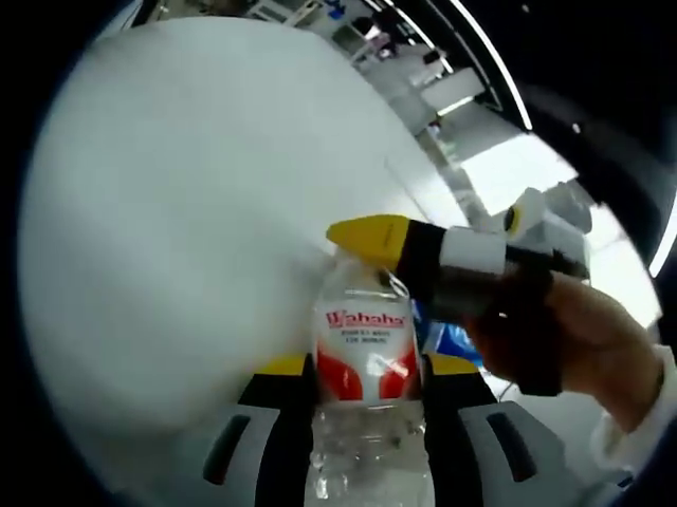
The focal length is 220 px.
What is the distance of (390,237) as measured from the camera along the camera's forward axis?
11.9cm

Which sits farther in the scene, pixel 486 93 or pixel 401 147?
pixel 486 93

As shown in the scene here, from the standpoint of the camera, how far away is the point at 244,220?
0.125m

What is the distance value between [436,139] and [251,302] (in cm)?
342.4

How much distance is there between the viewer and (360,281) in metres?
0.118

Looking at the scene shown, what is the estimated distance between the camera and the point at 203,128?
112mm

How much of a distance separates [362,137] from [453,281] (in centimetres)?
32.1

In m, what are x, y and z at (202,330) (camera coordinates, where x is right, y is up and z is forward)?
(-0.075, -0.033, 0.084)

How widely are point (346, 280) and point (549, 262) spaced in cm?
12.0

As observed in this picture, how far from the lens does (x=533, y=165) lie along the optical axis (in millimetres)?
2622

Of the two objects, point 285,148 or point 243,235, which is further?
point 285,148

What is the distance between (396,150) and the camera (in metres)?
0.478

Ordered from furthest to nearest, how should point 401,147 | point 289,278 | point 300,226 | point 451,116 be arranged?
point 451,116, point 401,147, point 300,226, point 289,278

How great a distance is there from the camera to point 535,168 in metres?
2.571

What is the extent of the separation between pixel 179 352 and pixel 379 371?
0.091 m

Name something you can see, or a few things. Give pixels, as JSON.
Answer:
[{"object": "clear water bottle", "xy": [365, 338]}]

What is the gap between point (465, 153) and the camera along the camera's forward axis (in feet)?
12.690

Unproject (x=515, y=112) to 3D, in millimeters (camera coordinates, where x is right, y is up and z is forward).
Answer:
(3398, 3242, 3234)
